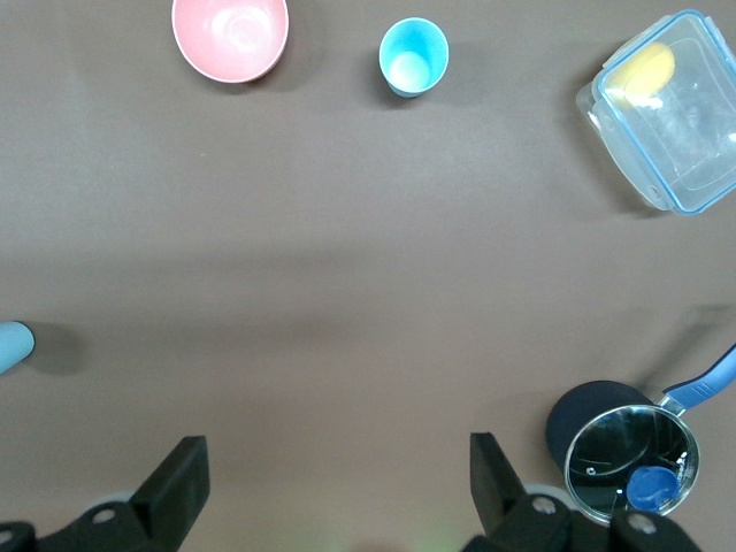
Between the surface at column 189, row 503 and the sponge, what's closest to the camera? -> I can't answer that: there isn't a sponge in the photo.
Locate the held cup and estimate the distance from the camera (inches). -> I can't spot any held cup.
How much distance separates the camera from the black saucepan in inches? -> 24in
Give the depth of the pink bowl relative to the camera. [inches] -> 22in
